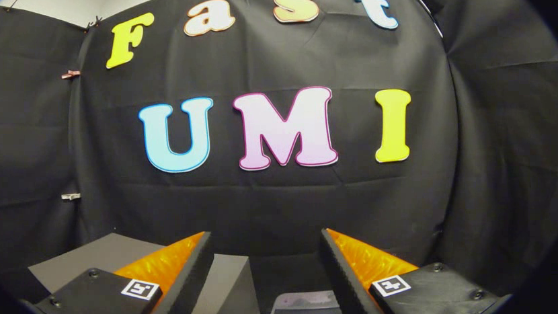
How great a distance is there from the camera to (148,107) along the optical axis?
79.0cm

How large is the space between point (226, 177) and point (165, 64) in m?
0.62

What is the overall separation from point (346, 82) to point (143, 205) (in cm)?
102.8

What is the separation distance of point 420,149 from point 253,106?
0.69 m

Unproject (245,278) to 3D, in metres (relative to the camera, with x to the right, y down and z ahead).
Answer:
(-0.057, 0.254, 0.342)

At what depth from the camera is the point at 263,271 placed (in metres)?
0.83

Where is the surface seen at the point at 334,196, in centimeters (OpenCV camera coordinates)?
(20.9, 17.1, 79.8)

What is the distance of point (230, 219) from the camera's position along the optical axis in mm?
820

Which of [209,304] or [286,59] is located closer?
[209,304]

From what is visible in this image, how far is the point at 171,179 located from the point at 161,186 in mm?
62

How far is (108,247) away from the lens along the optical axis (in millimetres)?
344

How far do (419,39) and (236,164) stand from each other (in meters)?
1.05

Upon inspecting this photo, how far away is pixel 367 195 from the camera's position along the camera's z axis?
0.79m

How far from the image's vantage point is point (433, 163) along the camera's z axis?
0.76 m

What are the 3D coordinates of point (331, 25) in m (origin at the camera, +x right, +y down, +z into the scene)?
(0.232, -0.628, 0.749)

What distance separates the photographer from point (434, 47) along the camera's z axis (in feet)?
2.35

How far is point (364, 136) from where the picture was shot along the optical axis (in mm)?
777

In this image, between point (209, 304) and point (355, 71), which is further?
point (355, 71)

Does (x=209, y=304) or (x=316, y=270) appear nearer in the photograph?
(x=209, y=304)

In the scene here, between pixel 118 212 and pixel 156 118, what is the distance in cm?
55.8

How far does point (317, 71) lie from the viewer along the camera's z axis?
0.77 m
